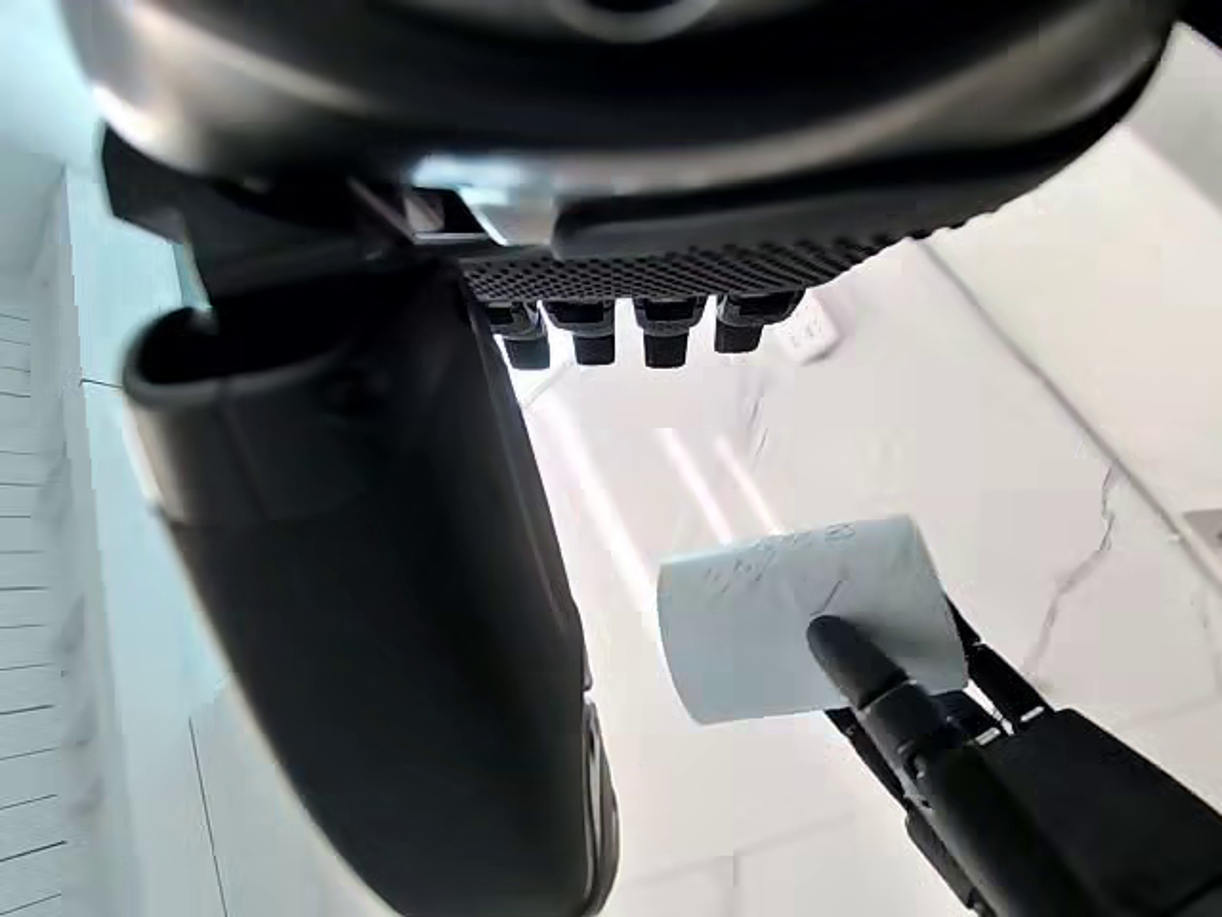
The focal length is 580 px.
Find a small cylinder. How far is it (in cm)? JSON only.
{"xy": [802, 614], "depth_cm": 23.4}
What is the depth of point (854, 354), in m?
0.81
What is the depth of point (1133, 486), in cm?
61.3
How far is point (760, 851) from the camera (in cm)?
74.3
